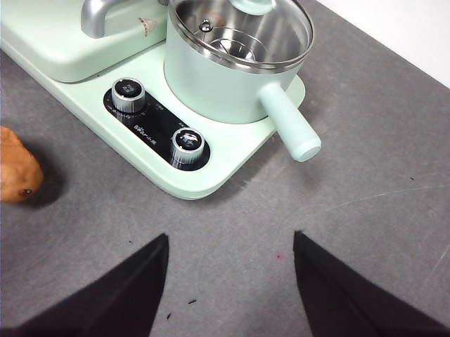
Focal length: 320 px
> Suppose the wrist-camera picture is spun 180 degrees. Of the lid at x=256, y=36 or the orange-brown potato, which ends up closer to the image's bottom?
the lid
> After rotating the image a quarter turn to the left, would the orange-brown potato sit below or above the lid?
below
> If the lid were pushed directly away from the orange-brown potato, would it move to the left or right in the image?
right
